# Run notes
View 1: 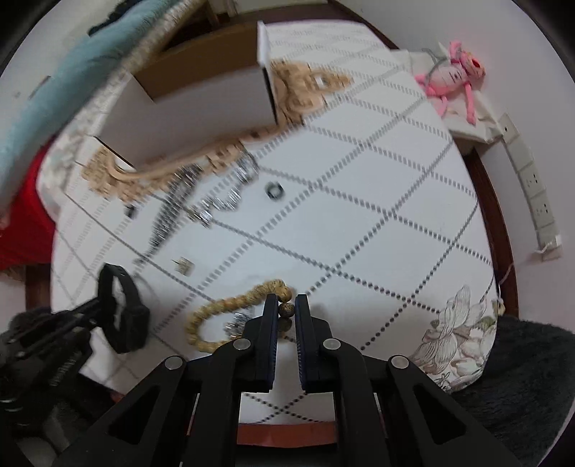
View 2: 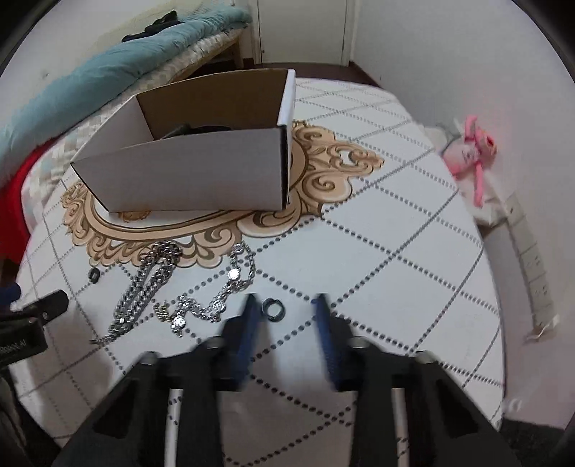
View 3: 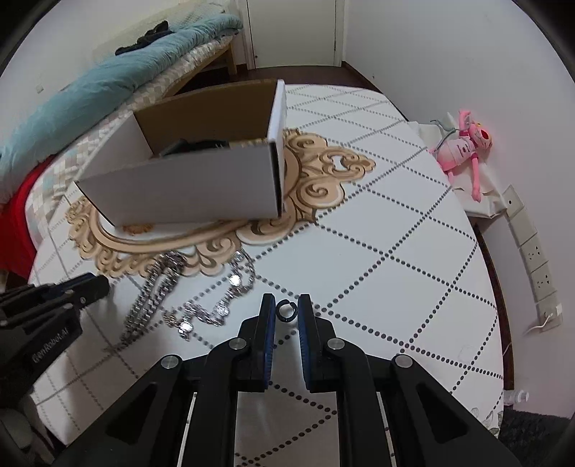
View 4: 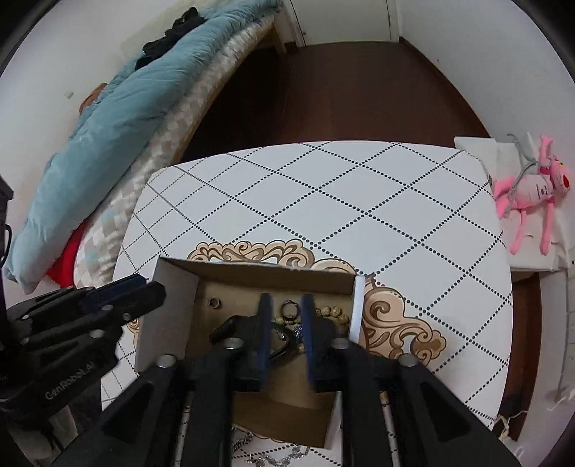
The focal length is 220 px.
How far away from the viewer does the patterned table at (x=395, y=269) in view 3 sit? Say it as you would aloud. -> fourteen centimetres
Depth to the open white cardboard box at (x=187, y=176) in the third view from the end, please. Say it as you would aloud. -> thirteen centimetres
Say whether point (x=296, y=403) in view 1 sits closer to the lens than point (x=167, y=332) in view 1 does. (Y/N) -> Y
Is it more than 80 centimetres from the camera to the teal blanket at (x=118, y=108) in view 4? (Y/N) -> N
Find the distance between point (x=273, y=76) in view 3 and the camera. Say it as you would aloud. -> one hundred forty-six centimetres
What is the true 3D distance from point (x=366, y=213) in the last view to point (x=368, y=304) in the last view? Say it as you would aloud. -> nine centimetres
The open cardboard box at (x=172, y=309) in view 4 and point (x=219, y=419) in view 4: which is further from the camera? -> the open cardboard box at (x=172, y=309) in view 4
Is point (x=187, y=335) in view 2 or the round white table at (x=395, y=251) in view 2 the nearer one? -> point (x=187, y=335) in view 2
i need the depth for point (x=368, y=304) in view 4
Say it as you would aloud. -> eighteen centimetres
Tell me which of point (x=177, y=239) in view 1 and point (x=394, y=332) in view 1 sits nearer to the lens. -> point (x=394, y=332) in view 1
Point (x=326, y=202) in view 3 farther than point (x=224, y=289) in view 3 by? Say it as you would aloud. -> three centimetres
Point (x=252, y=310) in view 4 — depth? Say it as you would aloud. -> twenty-one centimetres
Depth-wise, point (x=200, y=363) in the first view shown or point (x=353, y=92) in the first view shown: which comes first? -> point (x=200, y=363) in the first view shown
